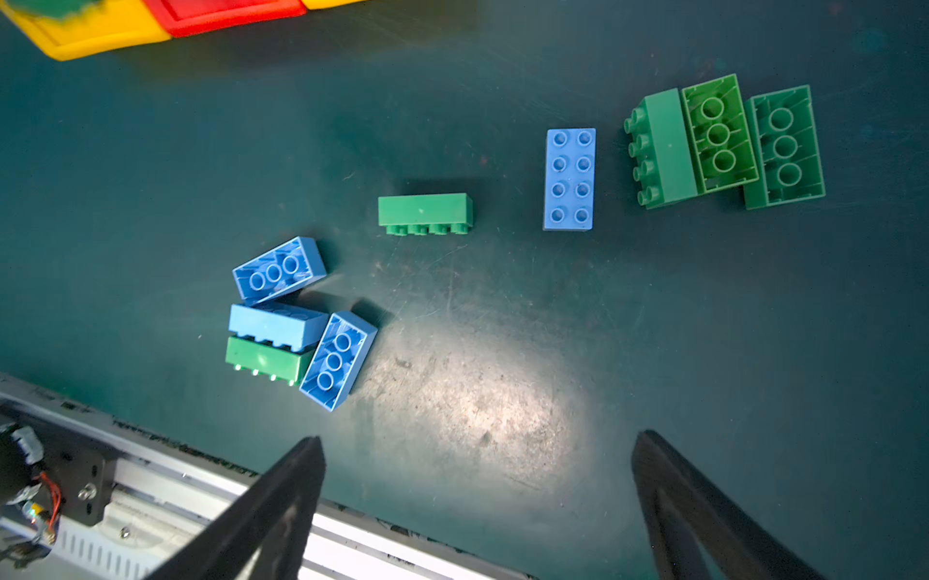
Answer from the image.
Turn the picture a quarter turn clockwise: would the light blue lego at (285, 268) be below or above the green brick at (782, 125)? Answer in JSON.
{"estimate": "above"}
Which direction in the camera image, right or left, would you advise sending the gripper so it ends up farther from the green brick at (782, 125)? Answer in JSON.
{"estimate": "left"}
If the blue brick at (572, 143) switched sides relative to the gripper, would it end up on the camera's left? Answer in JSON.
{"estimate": "yes"}
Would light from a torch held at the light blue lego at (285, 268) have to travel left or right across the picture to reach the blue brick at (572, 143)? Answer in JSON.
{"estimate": "right"}
